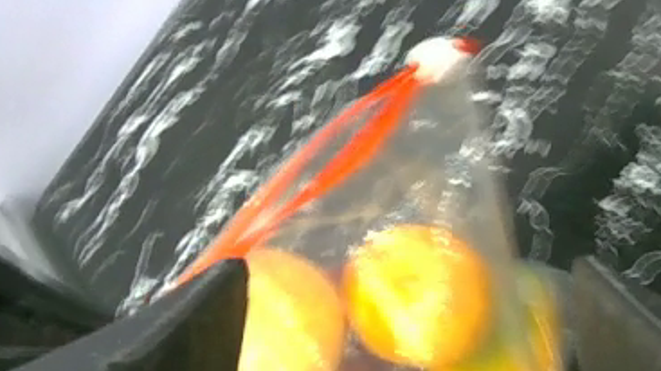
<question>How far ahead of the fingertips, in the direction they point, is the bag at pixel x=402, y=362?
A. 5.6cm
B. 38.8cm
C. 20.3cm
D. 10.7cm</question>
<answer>A.</answer>
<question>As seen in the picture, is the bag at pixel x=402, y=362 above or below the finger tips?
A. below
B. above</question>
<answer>A.</answer>
